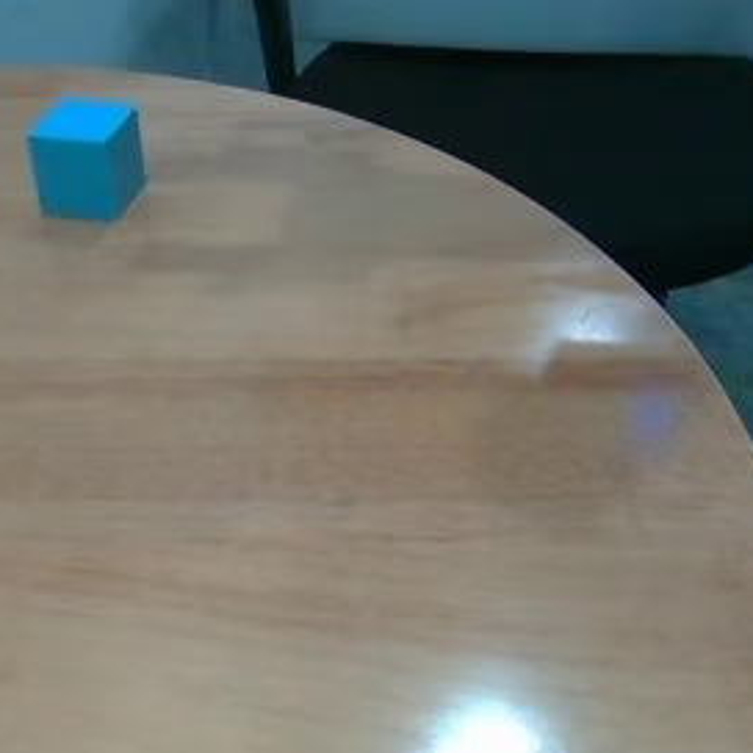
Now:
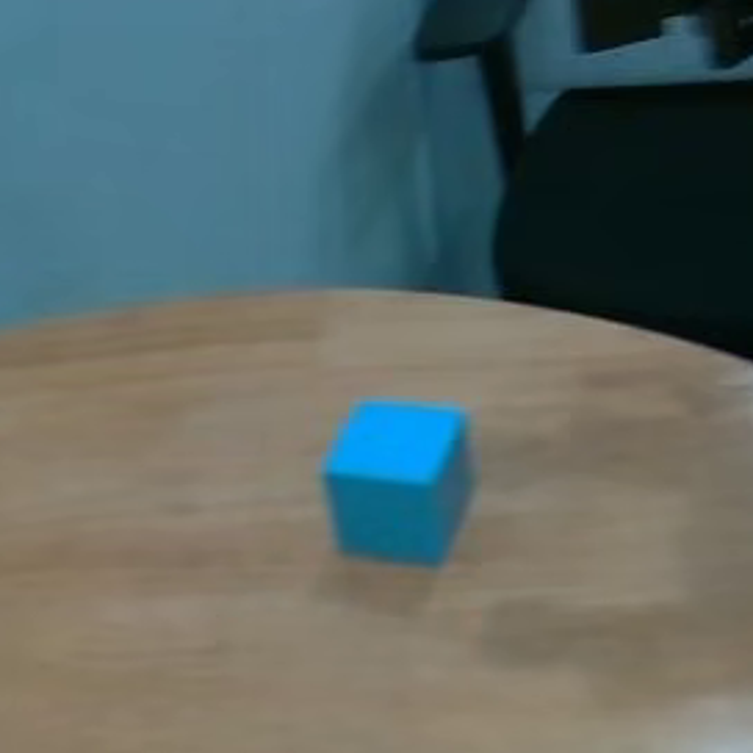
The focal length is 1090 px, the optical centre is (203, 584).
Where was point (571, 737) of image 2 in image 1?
[184, 305]
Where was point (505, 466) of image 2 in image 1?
[173, 169]
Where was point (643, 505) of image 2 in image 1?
[264, 191]
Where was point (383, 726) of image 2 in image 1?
[56, 304]
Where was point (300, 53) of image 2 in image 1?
out of view
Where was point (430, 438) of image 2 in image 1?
[111, 117]
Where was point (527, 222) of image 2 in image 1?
hidden
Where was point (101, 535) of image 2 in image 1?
out of view
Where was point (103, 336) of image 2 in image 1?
out of view
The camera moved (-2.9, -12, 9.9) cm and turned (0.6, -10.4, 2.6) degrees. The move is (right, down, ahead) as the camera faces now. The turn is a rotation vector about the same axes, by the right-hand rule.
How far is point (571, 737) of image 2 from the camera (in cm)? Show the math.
Same point in image 1: (184, 305)
Lens distortion: small
Without the rotation = (184, 305) rotated by (-0.6, 10.4, -2.6) degrees = (371, 310)
Parallax in y = 310 − 737 = -427 px
Pixels from centre = 310 − 584 = -274 px
Depth = (focal length × move down − pixels from centre × move ahead) ÷ parallax = (1090 × (-12) − (-274) × 9.9) ÷ (-427) = (-13080 − (-2712.6)) ÷ (-427) = -10367.4 ÷ (-427) = 24.3 cm
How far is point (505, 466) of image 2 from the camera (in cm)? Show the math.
Same point in image 1: (173, 169)
Lens distortion: small
Without the rotation = (173, 169) rotated by (-0.6, 10.4, -2.6) degrees = (353, 175)
Parallax in y = 175 − 466 = -291 px
Pixels from centre = 175 − 584 = -409 px
Depth = (focal length × move down − pixels from centre × move ahead) ÷ parallax = (1090 × (-12) − (-409) × 9.9) ÷ (-291) = (-13080 − (-4049.1)) ÷ (-291) = -9030.9 ÷ (-291) = 31.0 cm
